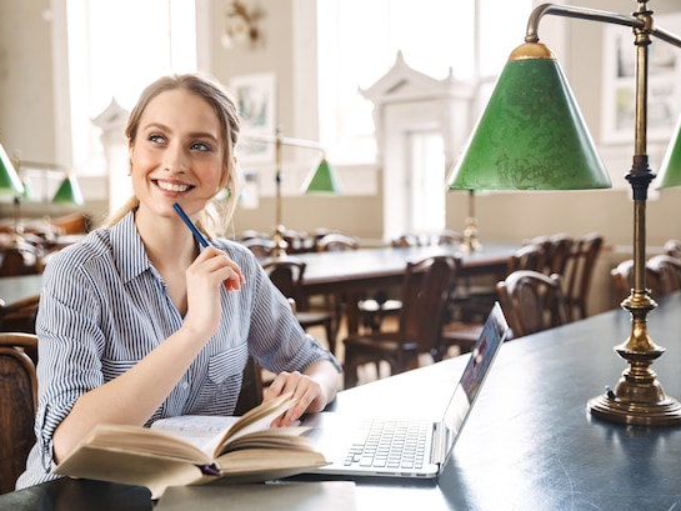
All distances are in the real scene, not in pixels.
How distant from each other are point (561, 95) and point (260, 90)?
9.39 meters

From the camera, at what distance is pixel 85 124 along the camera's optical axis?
12.9m

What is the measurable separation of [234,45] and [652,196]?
568 cm

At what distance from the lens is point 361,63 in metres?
9.69

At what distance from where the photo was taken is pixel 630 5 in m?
7.72

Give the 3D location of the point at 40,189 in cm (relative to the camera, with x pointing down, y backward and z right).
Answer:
(-105, -1321, -477)

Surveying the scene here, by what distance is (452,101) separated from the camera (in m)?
8.45

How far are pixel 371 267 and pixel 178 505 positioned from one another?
3.89 meters

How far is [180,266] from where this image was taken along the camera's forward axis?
1.63m

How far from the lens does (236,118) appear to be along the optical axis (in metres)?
1.71

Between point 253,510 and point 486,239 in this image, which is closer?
point 253,510

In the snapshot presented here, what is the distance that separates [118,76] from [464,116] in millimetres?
6311

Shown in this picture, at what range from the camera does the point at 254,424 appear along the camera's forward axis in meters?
1.08

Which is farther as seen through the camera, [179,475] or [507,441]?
[507,441]

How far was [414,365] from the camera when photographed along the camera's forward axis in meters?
4.09

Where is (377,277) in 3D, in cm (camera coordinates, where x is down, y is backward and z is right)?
(13, -472, 21)

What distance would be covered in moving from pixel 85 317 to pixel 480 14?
25.8 ft

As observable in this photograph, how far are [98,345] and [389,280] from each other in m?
3.47

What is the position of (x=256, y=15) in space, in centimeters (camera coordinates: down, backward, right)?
(-300, -1042, -105)

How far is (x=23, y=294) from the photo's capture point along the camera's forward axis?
140 inches

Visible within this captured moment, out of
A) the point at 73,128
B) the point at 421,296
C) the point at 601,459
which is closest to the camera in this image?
the point at 601,459

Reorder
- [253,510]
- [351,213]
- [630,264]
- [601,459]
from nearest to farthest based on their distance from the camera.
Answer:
1. [253,510]
2. [601,459]
3. [630,264]
4. [351,213]

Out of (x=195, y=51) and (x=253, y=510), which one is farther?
(x=195, y=51)
